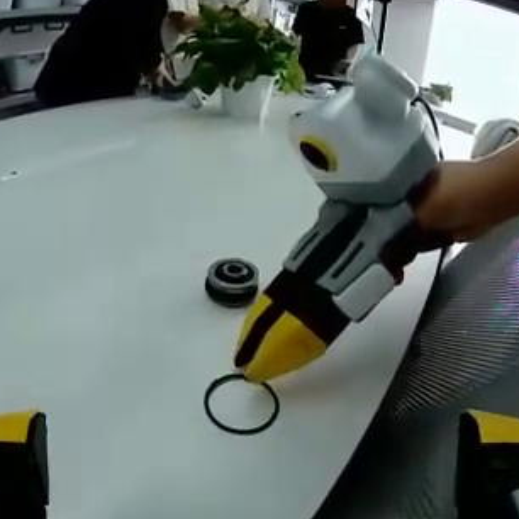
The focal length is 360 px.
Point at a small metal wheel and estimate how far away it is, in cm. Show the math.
Pixel: (231, 280)
Endpoints: (206, 283), (258, 283)
Apparent size = 258 - 206 = 52 px
Real size ≈ 4.0 cm
Depth = focal length × real size / apparent size = 360 × 4.0 / 52 = 27.7 cm
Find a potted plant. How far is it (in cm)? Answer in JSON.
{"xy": [238, 46], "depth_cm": 78.9}
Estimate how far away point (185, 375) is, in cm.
21.3
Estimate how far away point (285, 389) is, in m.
0.214
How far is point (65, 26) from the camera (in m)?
2.039
